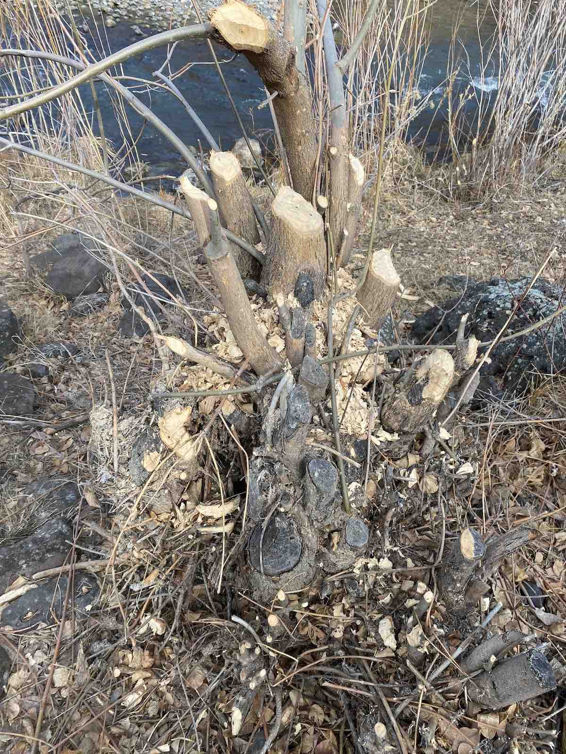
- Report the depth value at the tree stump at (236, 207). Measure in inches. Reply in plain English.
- Depth: 42.9 inches.
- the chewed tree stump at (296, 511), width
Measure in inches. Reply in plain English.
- 8.1 inches wide.
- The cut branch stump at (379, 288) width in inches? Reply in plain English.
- I'd put it at 3.0 inches.
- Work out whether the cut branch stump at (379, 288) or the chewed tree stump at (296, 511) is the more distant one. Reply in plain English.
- The cut branch stump is deeper.
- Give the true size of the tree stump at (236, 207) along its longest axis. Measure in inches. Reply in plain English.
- 11.1 inches, roughly.
